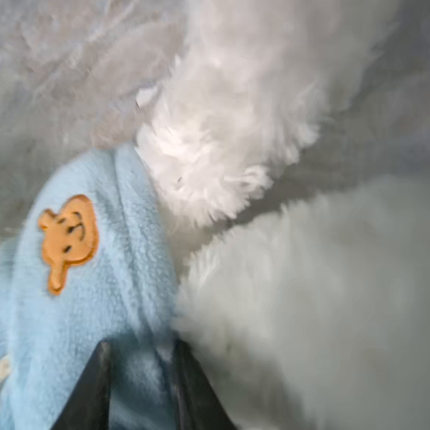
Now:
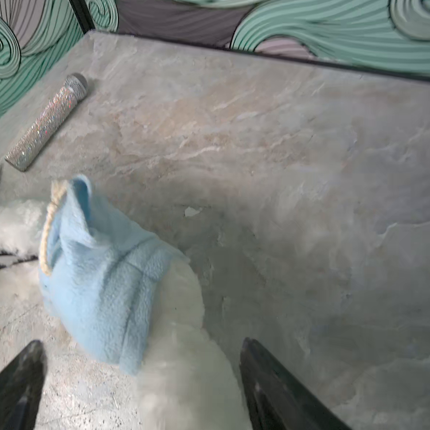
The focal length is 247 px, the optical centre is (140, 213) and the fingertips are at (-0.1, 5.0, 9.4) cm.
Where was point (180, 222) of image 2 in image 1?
[135, 119]
